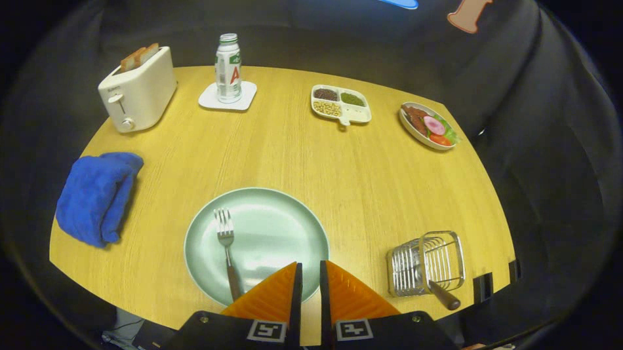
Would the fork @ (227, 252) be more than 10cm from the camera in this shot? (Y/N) Y.
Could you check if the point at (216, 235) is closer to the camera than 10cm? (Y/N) N.
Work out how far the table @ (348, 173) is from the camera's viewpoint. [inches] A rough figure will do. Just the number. 16
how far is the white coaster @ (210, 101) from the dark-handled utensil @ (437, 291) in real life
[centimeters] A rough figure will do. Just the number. 59
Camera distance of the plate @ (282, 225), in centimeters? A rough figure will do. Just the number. 30
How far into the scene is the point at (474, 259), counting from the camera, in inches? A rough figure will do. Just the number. 12
